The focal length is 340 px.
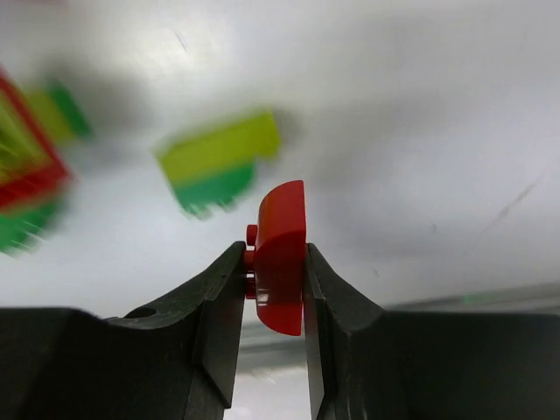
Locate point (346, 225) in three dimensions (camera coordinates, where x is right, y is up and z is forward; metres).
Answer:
(0.039, -0.012, 0.228)

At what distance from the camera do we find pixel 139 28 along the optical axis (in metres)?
0.17

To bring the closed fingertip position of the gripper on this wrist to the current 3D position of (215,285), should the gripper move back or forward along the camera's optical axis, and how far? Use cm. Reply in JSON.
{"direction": "back", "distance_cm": 5.4}

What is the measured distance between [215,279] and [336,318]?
43 mm

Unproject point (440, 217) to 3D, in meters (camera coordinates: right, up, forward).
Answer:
(0.102, -0.007, 0.228)

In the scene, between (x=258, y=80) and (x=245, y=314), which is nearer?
(x=258, y=80)

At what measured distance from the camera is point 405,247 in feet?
0.78

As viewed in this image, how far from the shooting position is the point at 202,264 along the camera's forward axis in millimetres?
236

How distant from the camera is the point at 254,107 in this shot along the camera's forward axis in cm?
19.4

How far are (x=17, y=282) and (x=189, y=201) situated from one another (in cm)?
15.6

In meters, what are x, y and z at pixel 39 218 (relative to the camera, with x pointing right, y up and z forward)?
(-0.144, -0.006, 0.198)

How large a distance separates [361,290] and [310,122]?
0.423 ft

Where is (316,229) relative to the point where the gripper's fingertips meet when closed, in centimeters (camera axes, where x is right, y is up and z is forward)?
(2.5, 0.4, 7.9)

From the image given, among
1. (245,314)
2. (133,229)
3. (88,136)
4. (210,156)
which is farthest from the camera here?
(245,314)

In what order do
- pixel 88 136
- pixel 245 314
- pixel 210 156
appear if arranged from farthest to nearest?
pixel 245 314 → pixel 88 136 → pixel 210 156

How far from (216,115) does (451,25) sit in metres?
0.14

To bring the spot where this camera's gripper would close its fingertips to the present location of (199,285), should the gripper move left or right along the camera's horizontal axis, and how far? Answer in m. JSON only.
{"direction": "left", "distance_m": 0.019}

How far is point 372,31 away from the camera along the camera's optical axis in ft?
0.59

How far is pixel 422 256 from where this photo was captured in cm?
24.1

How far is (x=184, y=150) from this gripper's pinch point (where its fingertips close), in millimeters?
70

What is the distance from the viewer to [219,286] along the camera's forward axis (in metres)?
0.09

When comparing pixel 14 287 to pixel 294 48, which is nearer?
pixel 294 48

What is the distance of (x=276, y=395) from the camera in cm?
28.2

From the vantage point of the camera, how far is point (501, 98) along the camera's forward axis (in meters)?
0.20

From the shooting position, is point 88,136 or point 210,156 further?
point 88,136

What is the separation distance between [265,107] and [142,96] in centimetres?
6.8

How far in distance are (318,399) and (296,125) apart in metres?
0.16
